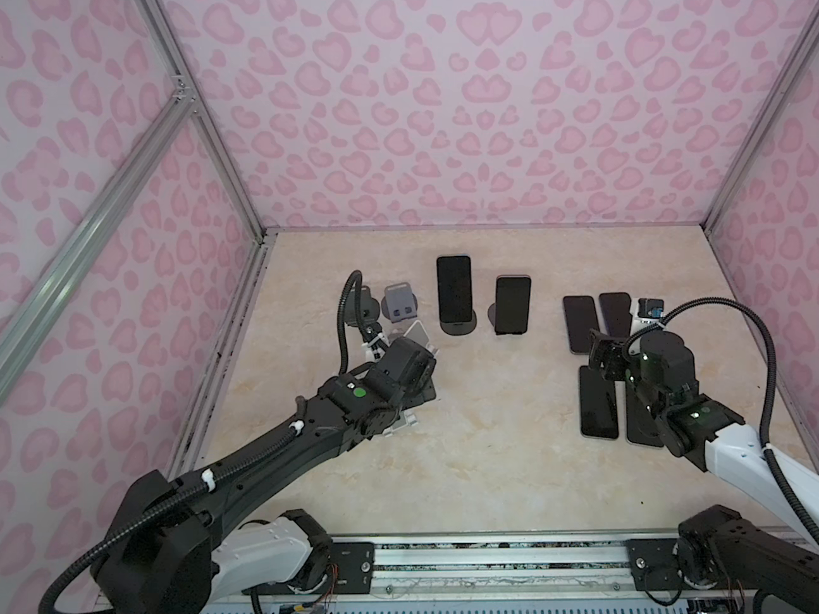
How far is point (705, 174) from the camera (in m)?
1.16
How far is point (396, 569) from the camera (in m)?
0.76
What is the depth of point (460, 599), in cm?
72.4
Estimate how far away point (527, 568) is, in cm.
76.1
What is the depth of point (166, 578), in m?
0.39
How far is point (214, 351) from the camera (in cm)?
105.5
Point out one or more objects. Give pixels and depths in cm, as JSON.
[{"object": "grey round phone stand", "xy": [399, 303], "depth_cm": 102.8}]
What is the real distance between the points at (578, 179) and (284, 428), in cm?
89.4
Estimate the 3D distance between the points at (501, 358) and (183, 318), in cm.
65.3
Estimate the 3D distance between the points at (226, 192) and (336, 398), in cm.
75.6
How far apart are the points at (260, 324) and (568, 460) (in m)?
0.70
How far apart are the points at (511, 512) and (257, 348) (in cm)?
61.2
